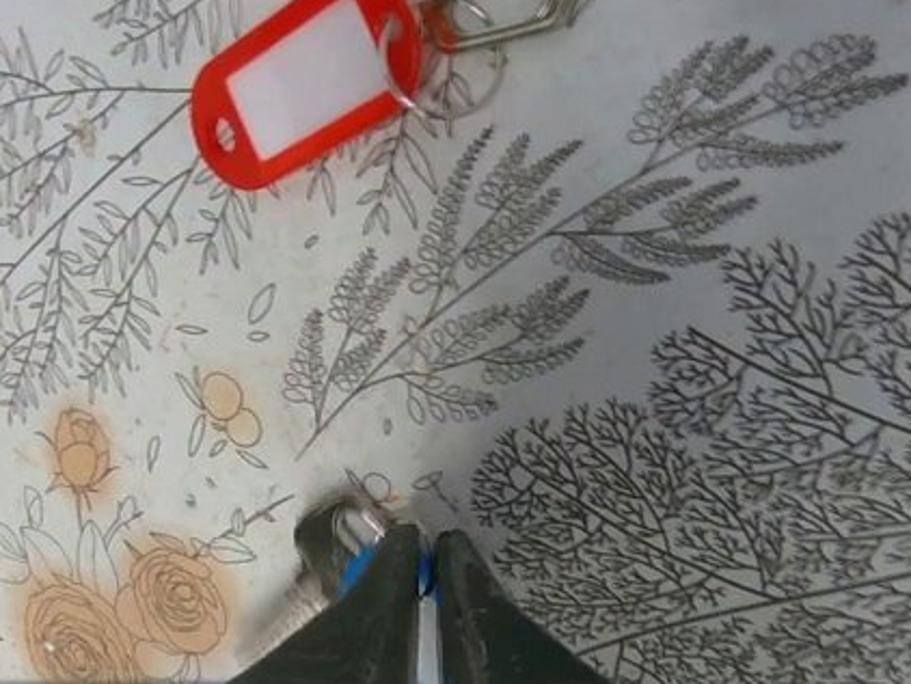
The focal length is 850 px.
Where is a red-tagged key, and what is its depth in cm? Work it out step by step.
Pixel: (298, 87)
Opposite edges: (265, 21), (349, 139)
Apparent size = √((349 - 265)² + (139 - 21)²) = 145 px
Actual size ≈ 2.2 cm
Distance = focal length · actual size / apparent size = 850 · 2.2 / 145 = 12.9 cm
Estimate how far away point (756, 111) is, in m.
0.112
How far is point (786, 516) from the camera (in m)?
0.126
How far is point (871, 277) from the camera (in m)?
0.112
